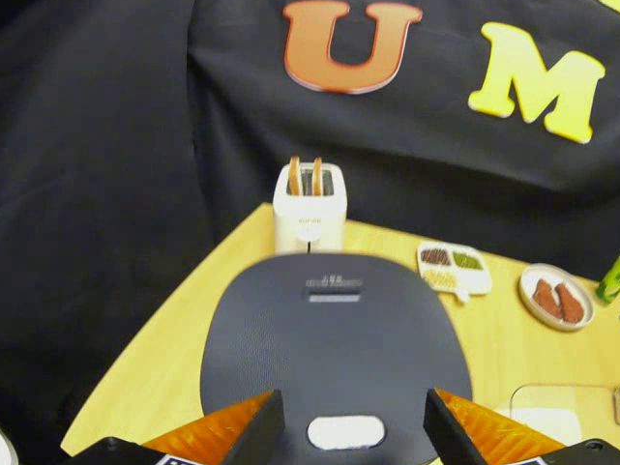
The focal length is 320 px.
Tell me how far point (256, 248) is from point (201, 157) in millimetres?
395

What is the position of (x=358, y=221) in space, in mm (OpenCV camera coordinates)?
(120, -31, 768)

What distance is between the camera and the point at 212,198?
87.0cm

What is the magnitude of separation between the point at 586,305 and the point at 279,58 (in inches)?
36.33

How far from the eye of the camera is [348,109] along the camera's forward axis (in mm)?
654

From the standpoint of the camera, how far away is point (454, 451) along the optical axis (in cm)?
8.1

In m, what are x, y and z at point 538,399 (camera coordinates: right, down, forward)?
(0.309, 0.260, 0.278)

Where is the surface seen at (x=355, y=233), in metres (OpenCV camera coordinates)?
(0.097, 0.002, 0.659)

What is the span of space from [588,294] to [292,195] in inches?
25.01

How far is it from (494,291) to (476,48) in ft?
1.986

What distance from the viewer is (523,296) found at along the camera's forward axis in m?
0.457

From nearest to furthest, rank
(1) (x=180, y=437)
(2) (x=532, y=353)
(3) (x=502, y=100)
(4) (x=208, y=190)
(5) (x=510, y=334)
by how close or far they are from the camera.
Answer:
1. (1) (x=180, y=437)
2. (2) (x=532, y=353)
3. (5) (x=510, y=334)
4. (3) (x=502, y=100)
5. (4) (x=208, y=190)

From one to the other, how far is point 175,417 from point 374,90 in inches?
29.89

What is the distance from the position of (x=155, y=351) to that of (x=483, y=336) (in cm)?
49.6

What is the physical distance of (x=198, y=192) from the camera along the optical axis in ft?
2.754

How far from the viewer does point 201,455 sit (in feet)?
0.251

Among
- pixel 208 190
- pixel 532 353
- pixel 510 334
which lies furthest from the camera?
pixel 208 190

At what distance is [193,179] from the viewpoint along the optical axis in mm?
810

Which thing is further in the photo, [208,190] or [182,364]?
[208,190]

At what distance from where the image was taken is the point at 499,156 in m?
0.598

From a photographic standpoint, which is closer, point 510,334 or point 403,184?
point 510,334

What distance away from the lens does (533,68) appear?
468mm

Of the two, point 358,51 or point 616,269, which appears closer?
point 616,269
